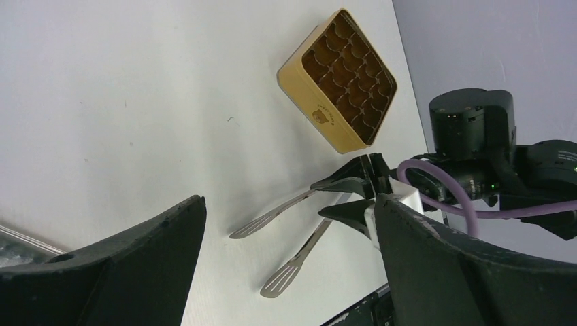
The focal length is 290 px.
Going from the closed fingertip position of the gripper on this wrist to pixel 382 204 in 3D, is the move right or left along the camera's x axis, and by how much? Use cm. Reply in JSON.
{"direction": "right", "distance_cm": 4.4}

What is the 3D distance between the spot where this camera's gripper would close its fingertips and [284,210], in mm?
267

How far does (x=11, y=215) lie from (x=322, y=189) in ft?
1.003

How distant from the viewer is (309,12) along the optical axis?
0.523 m

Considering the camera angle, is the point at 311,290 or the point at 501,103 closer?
the point at 501,103

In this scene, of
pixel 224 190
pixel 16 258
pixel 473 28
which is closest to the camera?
pixel 16 258

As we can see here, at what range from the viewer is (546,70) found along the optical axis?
1.923 feet

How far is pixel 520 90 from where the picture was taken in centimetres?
62.1

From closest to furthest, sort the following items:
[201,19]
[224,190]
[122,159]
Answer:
[122,159] < [224,190] < [201,19]

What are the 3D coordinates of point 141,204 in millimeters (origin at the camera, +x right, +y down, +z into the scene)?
(-158, 42, 304)

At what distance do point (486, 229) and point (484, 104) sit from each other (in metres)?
0.582

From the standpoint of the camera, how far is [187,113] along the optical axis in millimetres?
352

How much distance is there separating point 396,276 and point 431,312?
0.028 metres

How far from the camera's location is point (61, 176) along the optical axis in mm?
267

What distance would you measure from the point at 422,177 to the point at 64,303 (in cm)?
30.9

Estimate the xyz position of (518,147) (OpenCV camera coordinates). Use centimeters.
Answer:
(23.2, -1.8, 30.0)

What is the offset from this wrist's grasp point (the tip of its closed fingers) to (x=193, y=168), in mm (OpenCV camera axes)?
(-115, -13, 195)

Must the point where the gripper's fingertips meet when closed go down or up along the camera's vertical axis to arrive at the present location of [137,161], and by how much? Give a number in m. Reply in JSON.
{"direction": "up", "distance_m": 0.022}

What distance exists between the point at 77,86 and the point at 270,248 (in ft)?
0.923

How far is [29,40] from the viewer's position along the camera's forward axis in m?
0.271

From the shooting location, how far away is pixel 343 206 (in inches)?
15.22

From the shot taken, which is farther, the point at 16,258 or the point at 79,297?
the point at 16,258

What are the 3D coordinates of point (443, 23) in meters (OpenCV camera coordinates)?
(0.373, -0.349, 0.720)

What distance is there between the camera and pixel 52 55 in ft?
0.916

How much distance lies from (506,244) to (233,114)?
2.277ft

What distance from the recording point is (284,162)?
429 millimetres
